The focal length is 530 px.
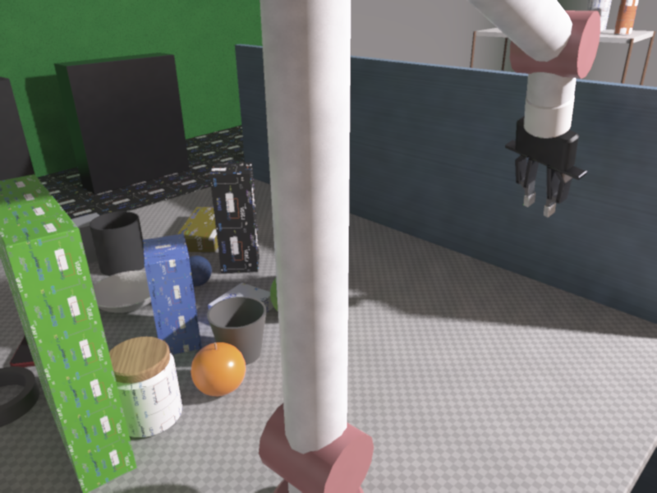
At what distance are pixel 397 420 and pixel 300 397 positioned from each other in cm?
28.2

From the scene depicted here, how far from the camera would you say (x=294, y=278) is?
39.5 centimetres

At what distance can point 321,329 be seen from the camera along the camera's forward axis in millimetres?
413

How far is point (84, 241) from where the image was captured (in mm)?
1060

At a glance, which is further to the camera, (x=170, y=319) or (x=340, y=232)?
(x=170, y=319)

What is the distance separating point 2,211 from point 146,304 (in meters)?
0.41

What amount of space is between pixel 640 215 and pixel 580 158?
12.8cm

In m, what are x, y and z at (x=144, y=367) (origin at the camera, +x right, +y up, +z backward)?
(-0.216, -0.142, -0.627)

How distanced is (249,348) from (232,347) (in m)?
0.05

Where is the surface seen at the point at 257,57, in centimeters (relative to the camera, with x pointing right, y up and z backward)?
(-18.1, 48.1, -136.2)

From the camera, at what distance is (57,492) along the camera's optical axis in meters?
0.59

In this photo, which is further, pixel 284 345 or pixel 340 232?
pixel 284 345

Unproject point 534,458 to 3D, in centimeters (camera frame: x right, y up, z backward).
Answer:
(24.1, -24.9, -62.5)

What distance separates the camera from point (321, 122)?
0.34 m

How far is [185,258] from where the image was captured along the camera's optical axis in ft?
2.47

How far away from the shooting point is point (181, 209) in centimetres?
133.2

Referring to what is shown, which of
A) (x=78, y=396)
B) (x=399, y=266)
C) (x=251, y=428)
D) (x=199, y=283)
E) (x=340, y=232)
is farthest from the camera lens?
(x=399, y=266)

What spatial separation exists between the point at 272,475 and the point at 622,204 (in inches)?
26.33

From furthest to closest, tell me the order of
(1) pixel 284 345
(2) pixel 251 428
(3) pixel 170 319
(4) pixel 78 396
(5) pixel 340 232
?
(3) pixel 170 319 > (2) pixel 251 428 > (4) pixel 78 396 > (1) pixel 284 345 > (5) pixel 340 232

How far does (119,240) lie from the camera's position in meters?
1.00

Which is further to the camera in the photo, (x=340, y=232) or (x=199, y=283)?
(x=199, y=283)

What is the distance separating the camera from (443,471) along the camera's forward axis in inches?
24.07

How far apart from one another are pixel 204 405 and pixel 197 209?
632mm
